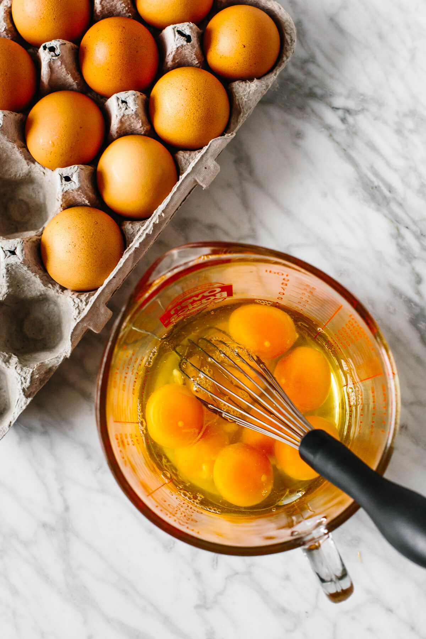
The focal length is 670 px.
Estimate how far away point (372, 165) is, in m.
0.431
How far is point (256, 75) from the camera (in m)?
0.389
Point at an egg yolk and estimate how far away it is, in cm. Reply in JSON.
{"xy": [293, 455], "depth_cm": 36.8}
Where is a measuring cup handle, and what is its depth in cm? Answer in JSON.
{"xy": [329, 568], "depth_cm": 34.8}
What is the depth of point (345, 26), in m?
0.434
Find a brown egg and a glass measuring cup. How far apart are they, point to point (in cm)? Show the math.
Brown egg: pixel (81, 248), depth ≈ 37.0 cm
Glass measuring cup: pixel (342, 340), depth ≈ 37.0 cm
Offset in the image plane ≈ 15.2 cm
Depth offset = 37.0 - 37.0 = 0.0 cm
Total distance = sqrt(offset in the image plane^2 + depth offset^2) = sqrt(15.2^2 + 0.0^2) = 15.2 cm
